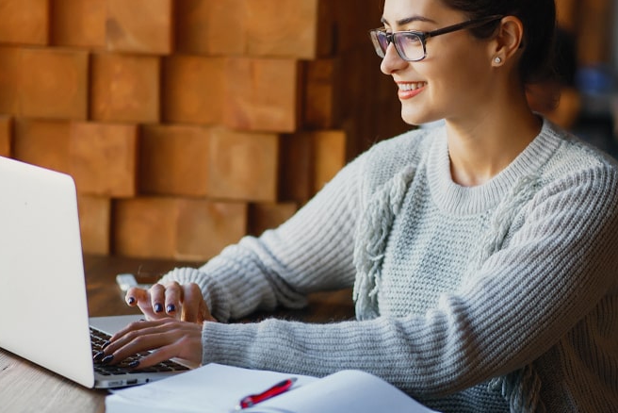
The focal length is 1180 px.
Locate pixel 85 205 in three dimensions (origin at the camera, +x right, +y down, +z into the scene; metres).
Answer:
(-0.45, 0.00, 2.39)

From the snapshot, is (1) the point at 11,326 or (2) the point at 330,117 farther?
(2) the point at 330,117

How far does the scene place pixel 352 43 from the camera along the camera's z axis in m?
2.50

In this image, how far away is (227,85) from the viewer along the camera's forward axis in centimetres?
228

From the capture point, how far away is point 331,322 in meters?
1.94

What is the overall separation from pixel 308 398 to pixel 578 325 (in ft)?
1.67

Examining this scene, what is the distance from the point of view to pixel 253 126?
89.8 inches

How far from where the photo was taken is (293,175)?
7.67 feet

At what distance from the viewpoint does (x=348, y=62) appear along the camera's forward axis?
2.46 metres

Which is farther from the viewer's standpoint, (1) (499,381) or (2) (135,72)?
(2) (135,72)

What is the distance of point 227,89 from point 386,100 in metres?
0.82

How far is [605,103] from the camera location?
7772 mm

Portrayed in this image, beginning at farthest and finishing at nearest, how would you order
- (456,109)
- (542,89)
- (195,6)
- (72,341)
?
(542,89)
(195,6)
(456,109)
(72,341)

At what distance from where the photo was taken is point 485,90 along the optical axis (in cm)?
178

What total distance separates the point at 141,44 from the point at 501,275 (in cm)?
100

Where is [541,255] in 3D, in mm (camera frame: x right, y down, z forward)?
(312, 65, 1572)

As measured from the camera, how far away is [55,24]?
2305 millimetres

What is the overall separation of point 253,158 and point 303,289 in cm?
39

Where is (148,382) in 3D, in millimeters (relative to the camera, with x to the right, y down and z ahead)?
(-204, 224, 1510)

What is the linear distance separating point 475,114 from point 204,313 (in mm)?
516

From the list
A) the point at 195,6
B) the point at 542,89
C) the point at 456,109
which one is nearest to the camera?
the point at 456,109

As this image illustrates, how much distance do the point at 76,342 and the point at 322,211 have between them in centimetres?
63

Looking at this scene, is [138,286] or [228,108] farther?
[228,108]
